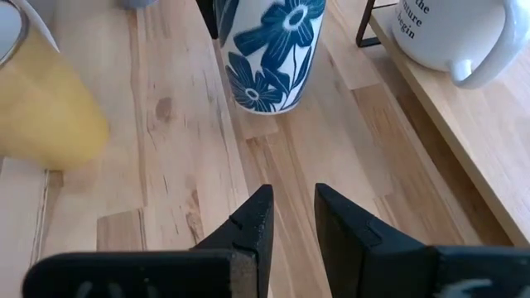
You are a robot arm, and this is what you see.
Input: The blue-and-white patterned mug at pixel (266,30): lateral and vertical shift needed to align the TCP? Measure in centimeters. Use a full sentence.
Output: Along its own axes, the gripper should go toward the blue-and-white patterned mug at pixel (266,30) by 1.3 centimeters left and 6.7 centimeters up.
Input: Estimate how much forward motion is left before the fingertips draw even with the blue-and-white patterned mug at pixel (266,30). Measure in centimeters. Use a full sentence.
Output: Along the tool axis, the blue-and-white patterned mug at pixel (266,30) sits beyond the tool tip by 9.5 centimeters.
